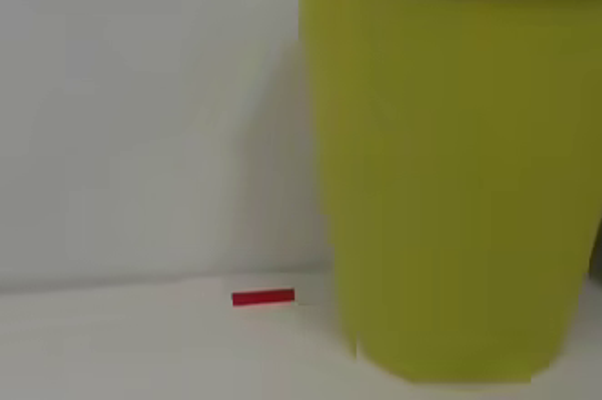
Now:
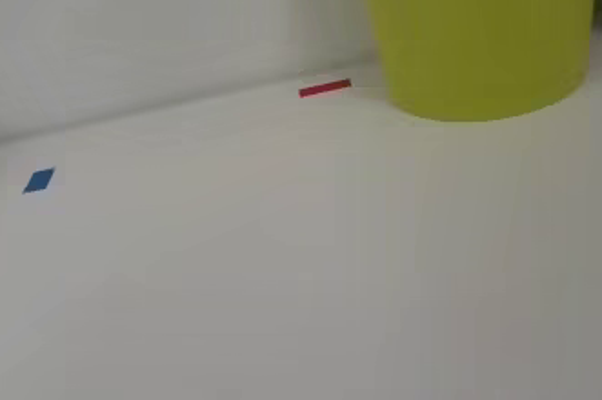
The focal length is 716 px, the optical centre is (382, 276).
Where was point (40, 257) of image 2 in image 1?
out of view
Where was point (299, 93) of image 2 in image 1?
[232, 299]
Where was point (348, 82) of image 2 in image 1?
[291, 294]
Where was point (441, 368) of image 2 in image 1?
out of view
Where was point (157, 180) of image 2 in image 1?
out of view
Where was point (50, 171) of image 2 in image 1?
out of view
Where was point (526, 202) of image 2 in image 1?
out of view
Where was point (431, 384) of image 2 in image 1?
out of view
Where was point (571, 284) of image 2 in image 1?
out of view
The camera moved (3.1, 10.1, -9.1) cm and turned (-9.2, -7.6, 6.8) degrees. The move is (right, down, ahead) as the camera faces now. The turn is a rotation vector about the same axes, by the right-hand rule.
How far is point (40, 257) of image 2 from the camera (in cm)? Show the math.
Match in image 1: out of view, so can't triangulate
Depth by eye ≈ 47.4 cm
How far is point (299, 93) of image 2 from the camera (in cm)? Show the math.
Match in image 1: (232, 299)
Lens distortion: small
Corrected for the turn = (232, 299) rotated by (9.2, 7.6, -6.8) degrees = (325, 196)
Shift in y = 196 - 93 = 103 px
Pixels from centre = 196 - 276 = -80 px
Depth = (focal length * move down - pixels from centre * move ahead) / shift = (716 * 10.1 - (-80) * (-9.1)) / 103 = (7231.6 - 728) / 103 = 6503.6 / 103 = 63.1 cm
